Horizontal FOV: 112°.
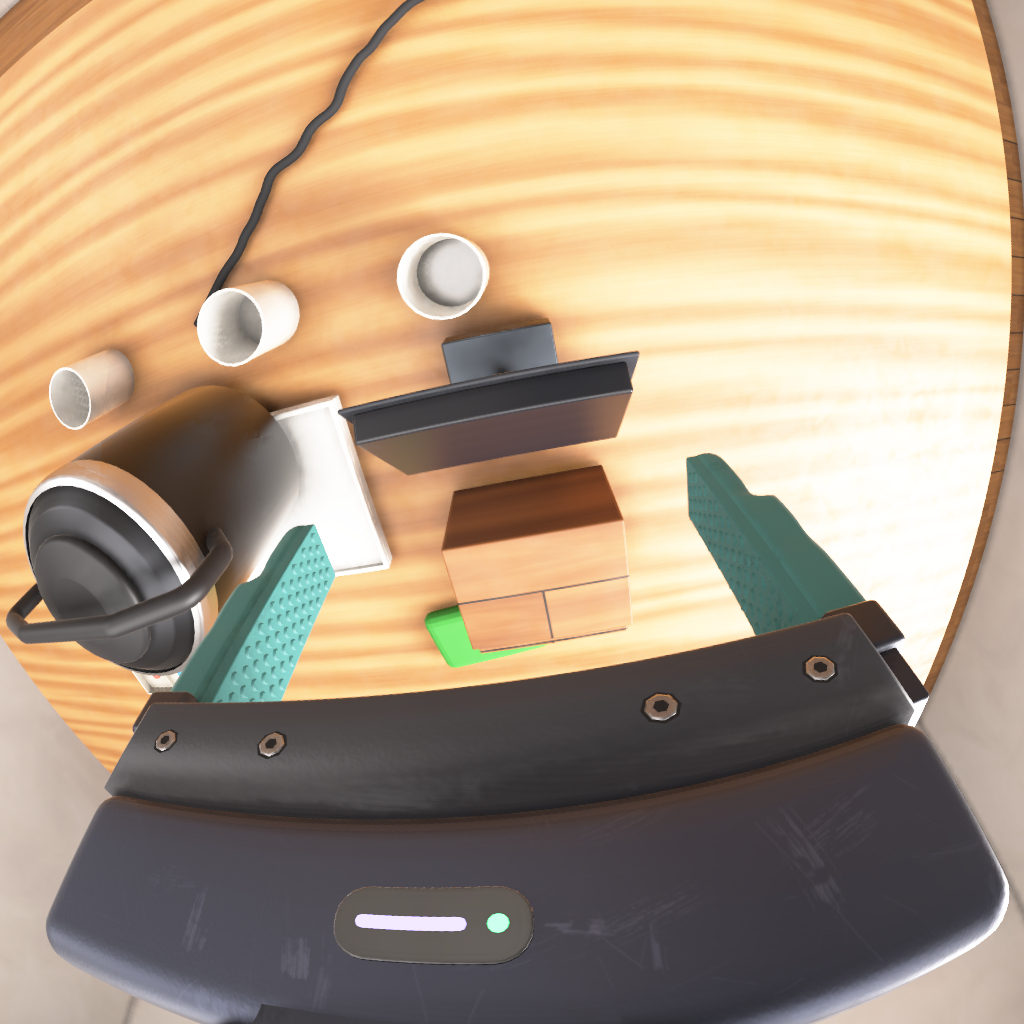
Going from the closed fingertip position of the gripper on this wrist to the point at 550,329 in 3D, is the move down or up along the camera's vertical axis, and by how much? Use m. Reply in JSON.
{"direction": "up", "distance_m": 0.163}

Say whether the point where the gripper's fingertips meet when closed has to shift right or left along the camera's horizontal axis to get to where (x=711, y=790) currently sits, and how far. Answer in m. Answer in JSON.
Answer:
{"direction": "right", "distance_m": 0.024}

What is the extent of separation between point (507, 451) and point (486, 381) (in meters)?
0.09

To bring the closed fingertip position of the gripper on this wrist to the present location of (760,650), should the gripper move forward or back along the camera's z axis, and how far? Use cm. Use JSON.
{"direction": "back", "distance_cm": 9.3}

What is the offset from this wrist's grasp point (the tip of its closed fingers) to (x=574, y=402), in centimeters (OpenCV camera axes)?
(3.6, -5.8, 11.1)

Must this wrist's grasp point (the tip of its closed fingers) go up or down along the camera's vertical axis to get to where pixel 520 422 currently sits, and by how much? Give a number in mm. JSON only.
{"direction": "up", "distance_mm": 51}

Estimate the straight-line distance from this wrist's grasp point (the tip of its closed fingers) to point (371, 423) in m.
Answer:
0.15

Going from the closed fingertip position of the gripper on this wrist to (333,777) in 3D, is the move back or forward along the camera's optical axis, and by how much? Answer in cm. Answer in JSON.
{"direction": "back", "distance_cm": 9.7}

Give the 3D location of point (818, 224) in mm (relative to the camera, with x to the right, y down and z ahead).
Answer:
(312, -292, 416)

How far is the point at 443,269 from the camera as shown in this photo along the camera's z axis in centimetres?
44.7

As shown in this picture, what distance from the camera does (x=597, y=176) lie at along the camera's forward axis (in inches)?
16.03

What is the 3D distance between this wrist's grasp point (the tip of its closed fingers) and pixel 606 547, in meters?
0.31

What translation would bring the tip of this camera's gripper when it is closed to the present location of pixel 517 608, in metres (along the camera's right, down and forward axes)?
(0.009, 0.087, 0.329)

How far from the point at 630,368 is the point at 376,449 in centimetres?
14.8

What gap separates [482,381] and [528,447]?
0.09 m

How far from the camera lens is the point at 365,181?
406 mm

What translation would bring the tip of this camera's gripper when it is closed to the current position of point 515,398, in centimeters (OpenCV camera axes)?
(0.5, -6.0, 11.2)

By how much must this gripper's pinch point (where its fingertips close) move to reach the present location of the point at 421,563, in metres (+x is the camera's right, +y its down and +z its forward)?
(-0.101, 0.057, 0.449)

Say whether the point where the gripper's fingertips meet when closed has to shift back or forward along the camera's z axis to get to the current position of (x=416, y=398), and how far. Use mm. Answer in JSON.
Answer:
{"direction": "forward", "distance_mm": 118}

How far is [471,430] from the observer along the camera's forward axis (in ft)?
0.93
